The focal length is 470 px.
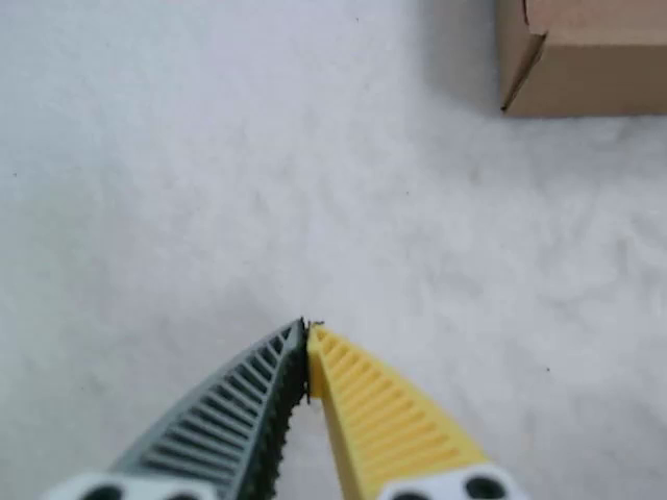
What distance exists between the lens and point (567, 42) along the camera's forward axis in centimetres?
13.3

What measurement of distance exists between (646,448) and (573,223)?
0.074 metres

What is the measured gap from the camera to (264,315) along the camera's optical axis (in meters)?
0.165

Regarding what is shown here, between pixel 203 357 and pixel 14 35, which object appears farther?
pixel 14 35

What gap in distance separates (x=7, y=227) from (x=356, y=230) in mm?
135

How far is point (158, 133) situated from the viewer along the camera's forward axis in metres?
0.188

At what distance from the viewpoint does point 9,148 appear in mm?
192

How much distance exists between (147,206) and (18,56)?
0.098 m

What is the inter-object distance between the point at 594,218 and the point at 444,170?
53 mm

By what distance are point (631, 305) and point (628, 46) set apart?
80mm

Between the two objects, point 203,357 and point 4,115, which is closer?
point 203,357

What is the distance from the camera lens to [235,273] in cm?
17.0

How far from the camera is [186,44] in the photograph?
19.8 centimetres

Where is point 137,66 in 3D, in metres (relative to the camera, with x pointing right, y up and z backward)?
(-0.083, 0.077, -0.197)

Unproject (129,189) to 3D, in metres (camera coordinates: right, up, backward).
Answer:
(-0.079, 0.024, -0.182)

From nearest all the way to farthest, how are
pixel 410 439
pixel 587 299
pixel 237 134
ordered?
pixel 410 439 → pixel 587 299 → pixel 237 134

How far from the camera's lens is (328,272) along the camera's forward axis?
0.166 m

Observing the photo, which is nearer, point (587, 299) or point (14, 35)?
point (587, 299)

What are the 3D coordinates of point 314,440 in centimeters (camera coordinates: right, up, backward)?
(-0.7, -6.1, -15.3)

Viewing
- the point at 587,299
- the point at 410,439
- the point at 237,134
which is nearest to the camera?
the point at 410,439

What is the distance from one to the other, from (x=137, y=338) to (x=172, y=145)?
0.075m

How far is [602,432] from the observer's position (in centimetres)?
14.5

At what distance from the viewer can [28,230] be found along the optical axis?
181mm
